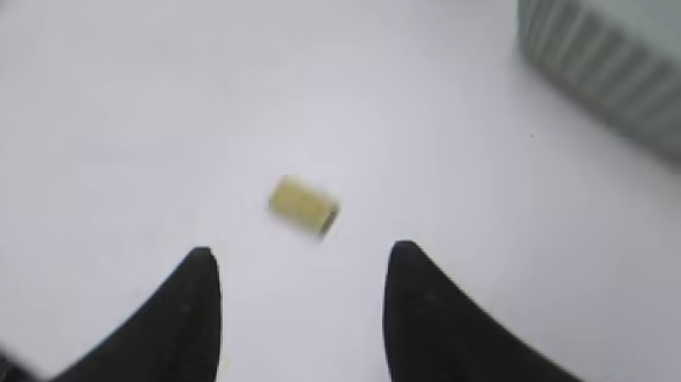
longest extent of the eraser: 3.7 cm.
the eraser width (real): 2.2 cm.
